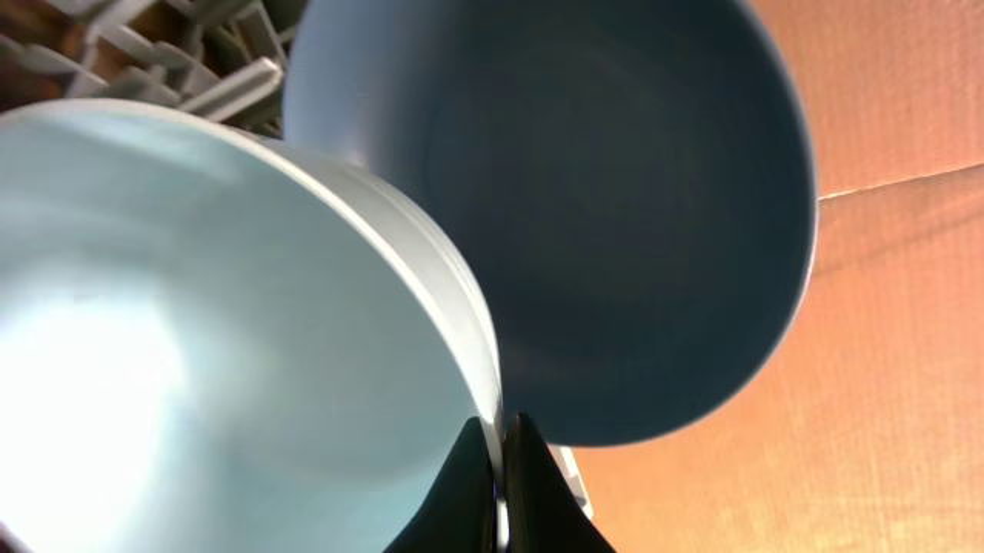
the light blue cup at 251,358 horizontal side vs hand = left
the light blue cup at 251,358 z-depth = 5in
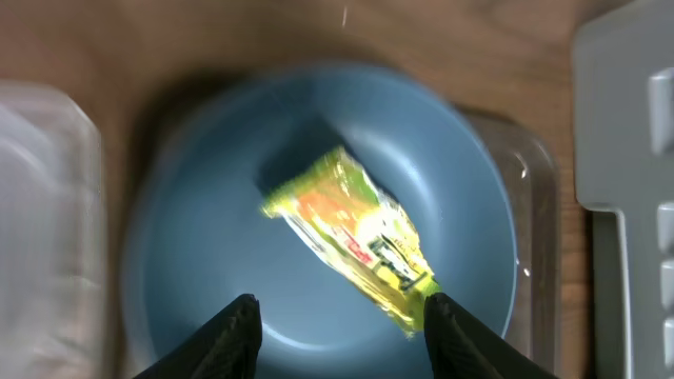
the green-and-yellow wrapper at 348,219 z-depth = 8in
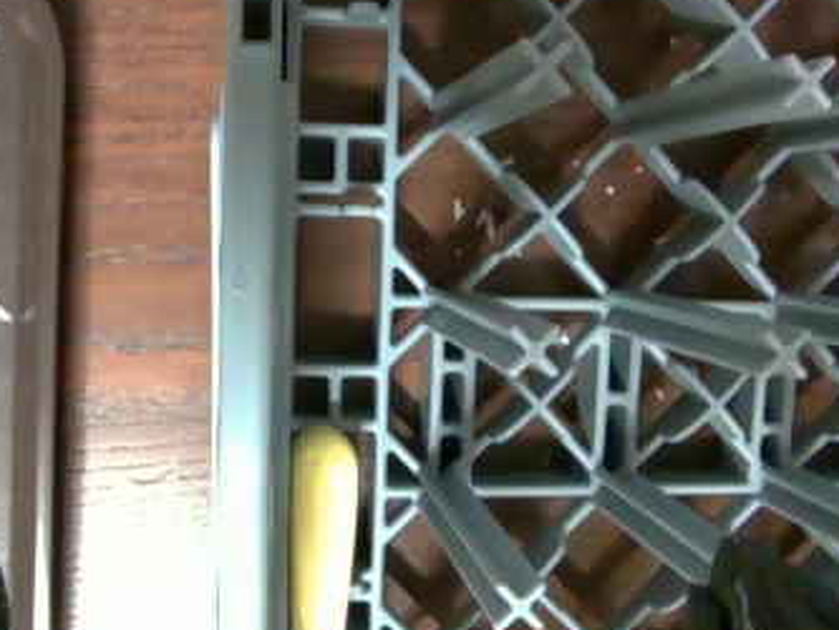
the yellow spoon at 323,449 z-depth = 9in
